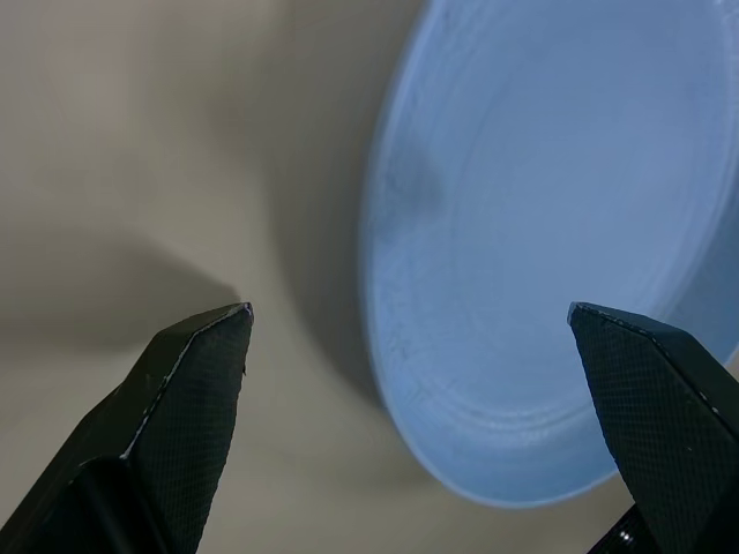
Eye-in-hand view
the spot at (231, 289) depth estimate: 10.1 centimeters
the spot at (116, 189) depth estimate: 8.4 centimeters
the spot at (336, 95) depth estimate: 9.9 centimeters
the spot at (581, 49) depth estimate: 12.4 centimeters
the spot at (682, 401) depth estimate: 6.7 centimeters
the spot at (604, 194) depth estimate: 14.9 centimeters
